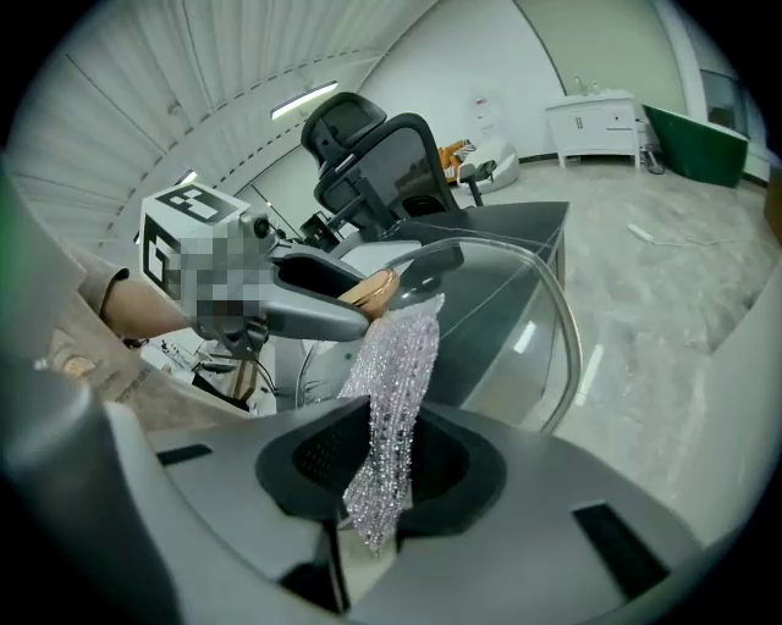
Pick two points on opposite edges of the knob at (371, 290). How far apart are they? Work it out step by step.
True size ≈ 4.0 cm
Opposite edges: (359, 309), (386, 269)
Apparent size = √((386 - 359)² + (309 - 269)²) = 48 px
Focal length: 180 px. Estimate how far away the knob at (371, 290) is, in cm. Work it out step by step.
Depth = focal length · true size / apparent size = 180 · 4.0 / 48 = 15.0 cm
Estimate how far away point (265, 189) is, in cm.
299.1
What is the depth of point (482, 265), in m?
0.19
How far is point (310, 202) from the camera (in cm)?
357.3
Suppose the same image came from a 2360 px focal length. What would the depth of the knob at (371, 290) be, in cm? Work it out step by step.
Depth = focal length · true size / apparent size = 2360 · 4.0 / 48 = 196.7 cm
